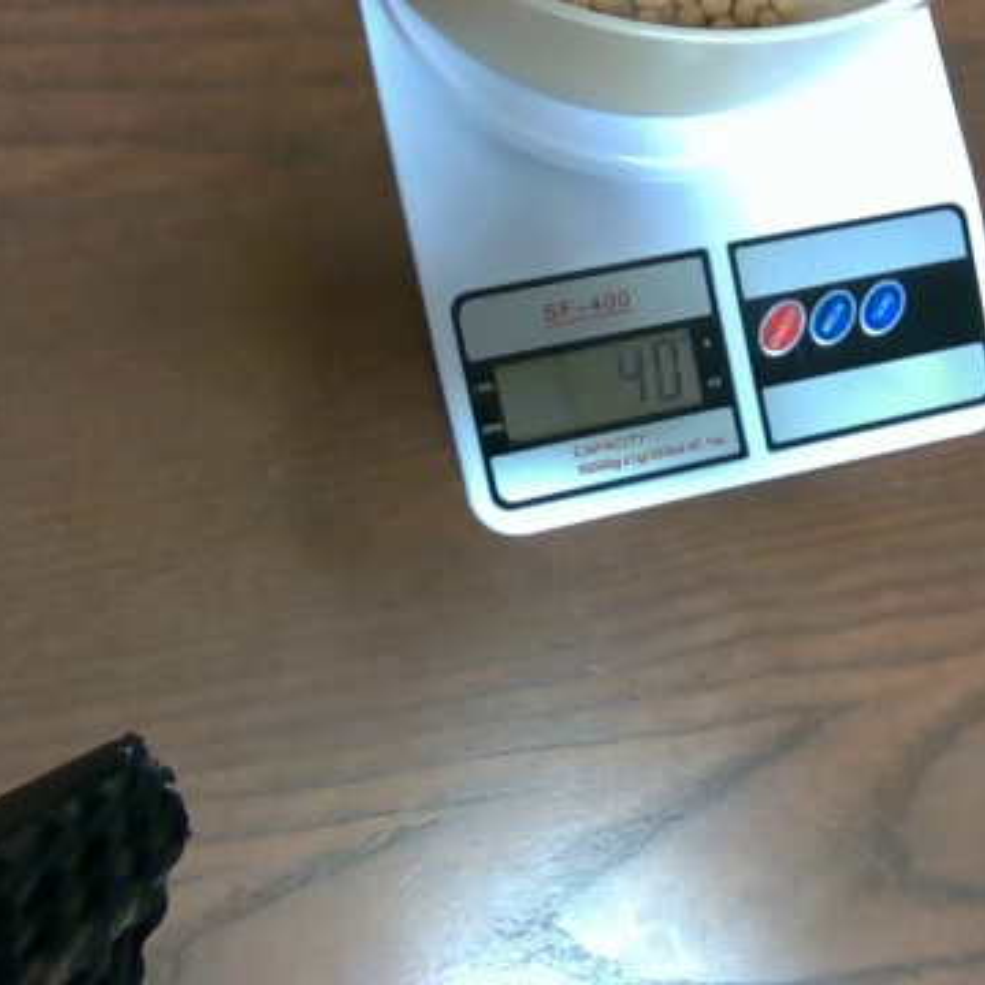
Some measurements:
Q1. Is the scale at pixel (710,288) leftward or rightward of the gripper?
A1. right

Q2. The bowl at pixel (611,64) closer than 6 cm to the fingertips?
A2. No.

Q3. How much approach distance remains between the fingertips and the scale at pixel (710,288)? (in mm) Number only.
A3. 159

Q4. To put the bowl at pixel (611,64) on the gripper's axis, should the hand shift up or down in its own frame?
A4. up

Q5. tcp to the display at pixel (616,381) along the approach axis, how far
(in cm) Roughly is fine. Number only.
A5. 15

